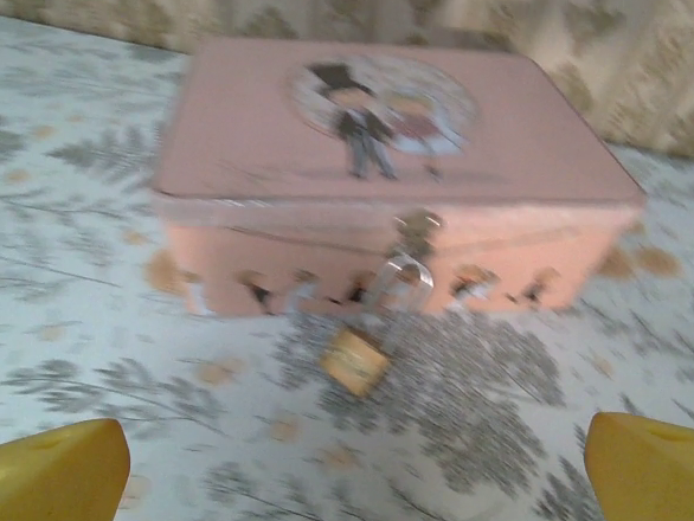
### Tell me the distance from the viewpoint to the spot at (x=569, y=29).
roughly 39.3 centimeters

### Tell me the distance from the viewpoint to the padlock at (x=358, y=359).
roughly 22.7 centimeters

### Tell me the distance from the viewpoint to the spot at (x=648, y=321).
roughly 28.7 centimeters

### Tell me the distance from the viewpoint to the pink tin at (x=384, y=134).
roughly 24.9 centimeters

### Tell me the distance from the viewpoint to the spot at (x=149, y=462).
roughly 20.3 centimeters

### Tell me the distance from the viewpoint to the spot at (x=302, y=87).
roughly 27.7 centimeters

